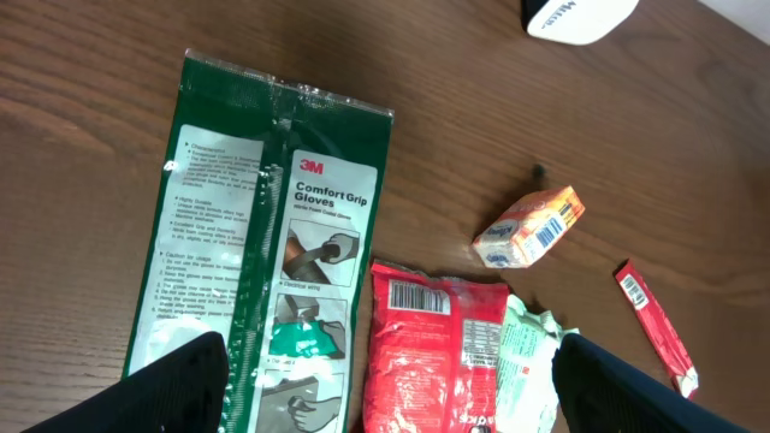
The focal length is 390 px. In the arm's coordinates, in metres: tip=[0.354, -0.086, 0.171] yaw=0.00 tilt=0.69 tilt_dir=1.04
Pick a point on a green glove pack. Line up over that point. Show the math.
Green glove pack: pixel (277, 154)
Where the gripper would land: (283, 301)
Offset right in the image: about -0.009 m
Offset up in the image: about 0.094 m
Image right, in the arm's axes = (cos(yaw), sin(yaw)) = (cos(0.00), sin(0.00)) = (1.000, 0.000)
Image up, in the arm's axes = (-sin(yaw), cos(yaw)) = (0.000, 1.000)
Move = offset right * image right + offset up * image up = -0.009 * (1.000, 0.000) + 0.094 * (0.000, 1.000) = (-0.009, 0.094) m
New position = tip + move = (0.354, -0.086) + (-0.009, 0.094) = (0.345, 0.008) m
Length of the move = sqrt((-0.009)^2 + 0.094^2) = 0.094 m
Lined up to begin with (within 0.02 m)? 0.094 >= 0.02, so no
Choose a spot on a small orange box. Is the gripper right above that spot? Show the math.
Small orange box: pixel (535, 221)
Where the gripper would land: (283, 301)
Offset right in the image: about 0.168 m
Offset up in the image: about 0.056 m
Image right, in the arm's axes = (cos(yaw), sin(yaw)) = (cos(0.00), sin(0.00)) = (1.000, 0.000)
Image up, in the arm's axes = (-sin(yaw), cos(yaw)) = (0.000, 1.000)
Move = offset right * image right + offset up * image up = 0.168 * (1.000, 0.000) + 0.056 * (0.000, 1.000) = (0.168, 0.056) m
New position = tip + move = (0.354, -0.086) + (0.168, 0.056) = (0.522, -0.030) m
Length of the move = sqrt(0.168^2 + 0.056^2) = 0.177 m
Lined up (within 0.02 m)? 0.177 >= 0.02, so no
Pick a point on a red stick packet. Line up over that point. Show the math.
Red stick packet: pixel (662, 334)
Where the gripper would land: (283, 301)
Offset right in the image: about 0.363 m
Offset up in the image: about -0.040 m
Image right, in the arm's axes = (cos(yaw), sin(yaw)) = (cos(0.00), sin(0.00)) = (1.000, 0.000)
Image up, in the arm's axes = (-sin(yaw), cos(yaw)) = (0.000, 1.000)
Move = offset right * image right + offset up * image up = 0.363 * (1.000, 0.000) + (-0.040) * (0.000, 1.000) = (0.363, -0.040) m
New position = tip + move = (0.354, -0.086) + (0.363, -0.040) = (0.717, -0.126) m
Length of the move = sqrt(0.363^2 + (-0.040)^2) = 0.365 m
Lined up to begin with (within 0.02 m)? 0.365 >= 0.02, so no
